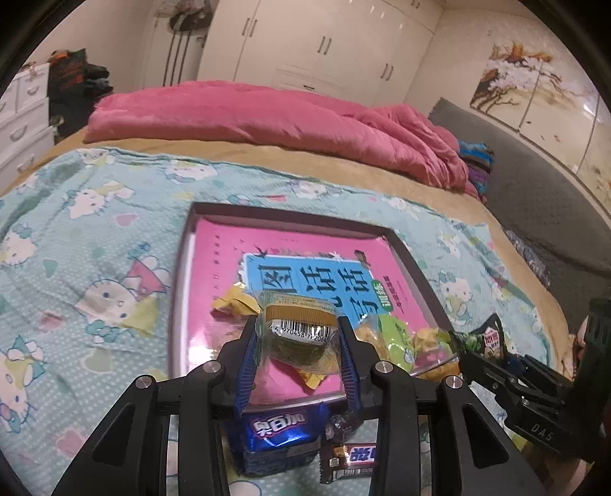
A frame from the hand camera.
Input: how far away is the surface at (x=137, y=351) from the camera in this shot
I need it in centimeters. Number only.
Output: 14.8
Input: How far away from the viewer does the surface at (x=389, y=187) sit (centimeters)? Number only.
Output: 58.4
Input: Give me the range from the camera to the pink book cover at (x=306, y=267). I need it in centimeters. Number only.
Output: 27.7
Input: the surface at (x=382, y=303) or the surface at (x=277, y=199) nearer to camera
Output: surface at (x=382, y=303)
